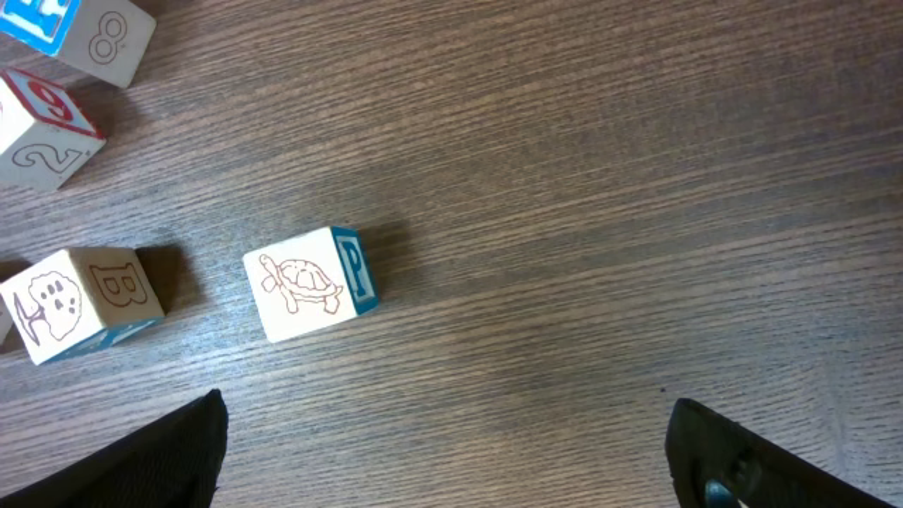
Is the red-numbered cube near (x=51, y=138) less than 27 centimetres away from the gripper tips or not? True or false?

true

How far away from the fingertips is the turtle cube near (x=308, y=273)? (in cm) No need to be exact. Write numbers in words.

seven centimetres

lateral offset of the cream cube near (x=92, y=33) from the gripper fingers? (in cm) No need to be exact. Write numbers in words.

left twelve centimetres

Relative to the claw's center line in the wrist camera, how far up or down is the cream cube near (x=92, y=33)? (in cm) No need to be exact. Write numbers in words.

up eight centimetres

How far forward of the tool tip is the cream cube near (x=92, y=33), along the tool axis? (in cm) No need to be exact. Write numbers in words.

ten centimetres

